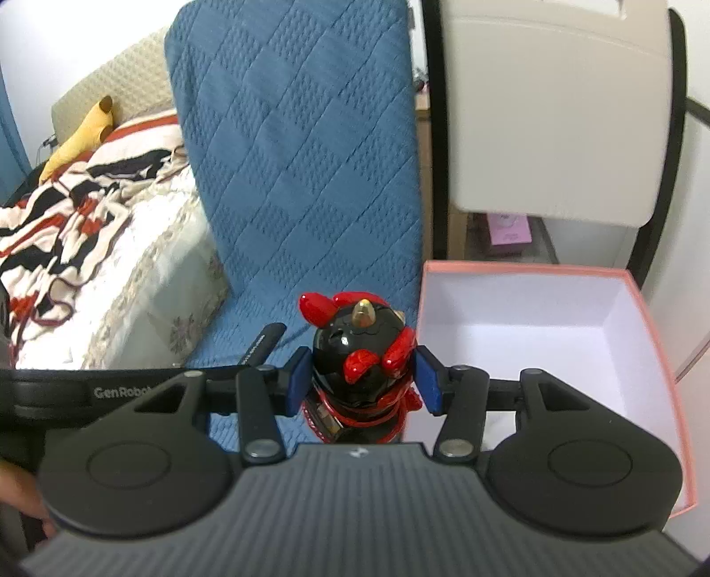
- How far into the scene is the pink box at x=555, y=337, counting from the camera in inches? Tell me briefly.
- Depth: 16.5 in.
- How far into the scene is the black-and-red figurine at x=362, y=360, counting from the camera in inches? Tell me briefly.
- Depth: 4.7 in.
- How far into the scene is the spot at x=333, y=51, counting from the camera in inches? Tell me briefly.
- Depth: 11.7 in.
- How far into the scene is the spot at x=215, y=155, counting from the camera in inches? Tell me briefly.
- Depth: 16.6 in.
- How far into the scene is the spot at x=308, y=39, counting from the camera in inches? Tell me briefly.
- Depth: 11.6 in.
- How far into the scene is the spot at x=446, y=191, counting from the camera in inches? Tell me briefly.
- Depth: 14.6 in.
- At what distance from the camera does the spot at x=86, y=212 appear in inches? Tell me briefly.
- 24.4 in or so.
